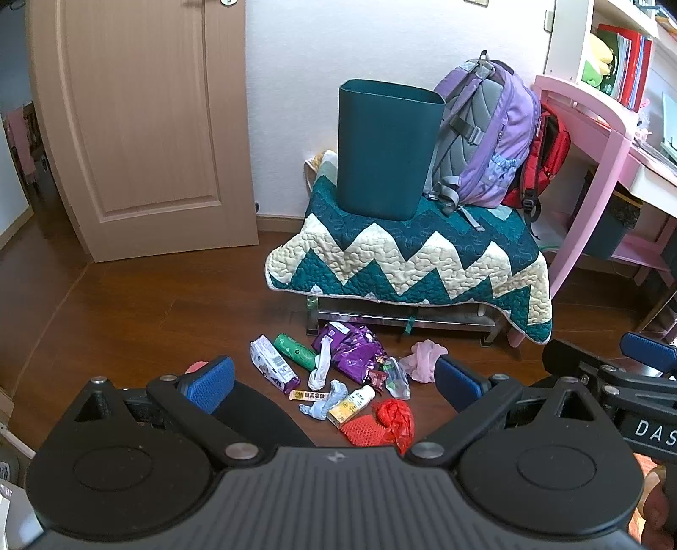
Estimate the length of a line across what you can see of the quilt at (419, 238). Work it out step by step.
Actual size ≈ 27.6 cm
Endpoints: (406, 305), (427, 201)
Apparent size = √((427 − 406)² + (305 − 201)²) = 106 px
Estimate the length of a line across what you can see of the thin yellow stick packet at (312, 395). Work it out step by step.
Actual size ≈ 10.2 cm
Endpoints: (288, 394), (327, 397)
Apparent size = √((327 − 288)² + (397 − 394)²) = 39 px
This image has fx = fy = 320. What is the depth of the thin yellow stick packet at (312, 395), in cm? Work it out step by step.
Distance = focal length × actual size ÷ apparent size = 320 × 10.2 ÷ 39 = 83.7 cm
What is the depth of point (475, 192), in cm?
76.3
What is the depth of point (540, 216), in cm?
98.5
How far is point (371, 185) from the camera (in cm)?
67.3
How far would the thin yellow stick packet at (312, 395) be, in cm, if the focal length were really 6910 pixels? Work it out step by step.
Distance = focal length × actual size ÷ apparent size = 6910 × 10.2 ÷ 39 = 1807.2 cm
